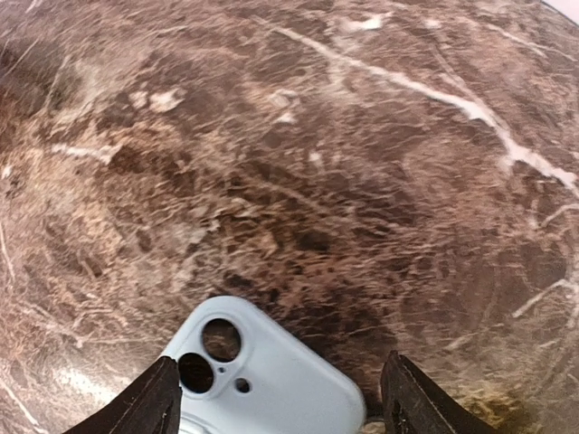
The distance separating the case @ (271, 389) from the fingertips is 0.4 in.
